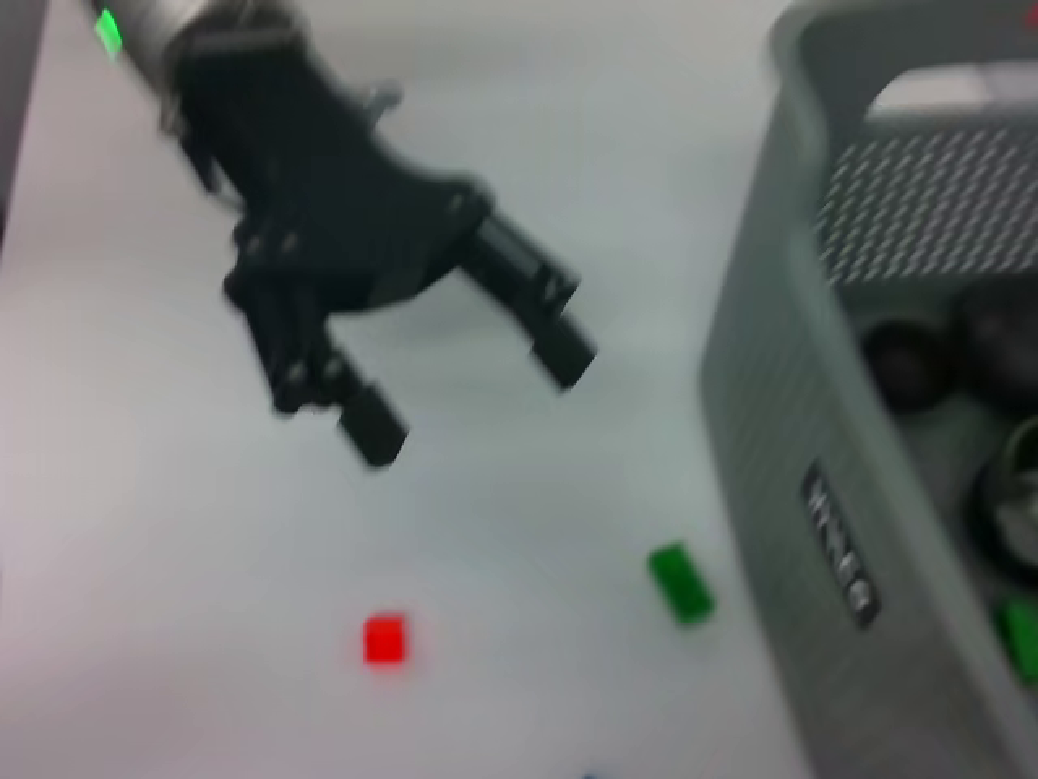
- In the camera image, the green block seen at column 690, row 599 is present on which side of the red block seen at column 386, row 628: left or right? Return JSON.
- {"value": "right"}
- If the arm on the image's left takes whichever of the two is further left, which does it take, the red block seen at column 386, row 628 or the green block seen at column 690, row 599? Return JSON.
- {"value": "the red block"}
